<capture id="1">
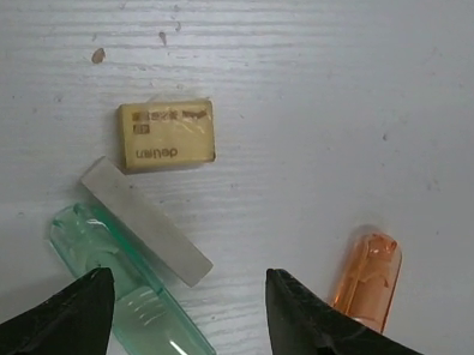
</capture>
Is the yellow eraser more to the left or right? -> Left.
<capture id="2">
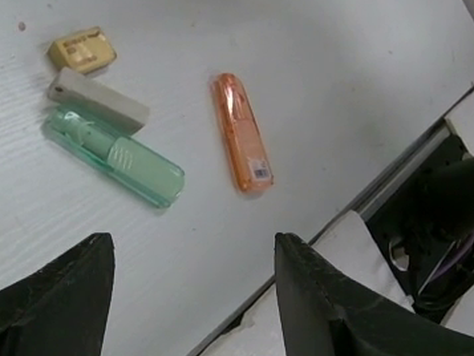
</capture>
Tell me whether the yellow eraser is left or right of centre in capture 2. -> Left.
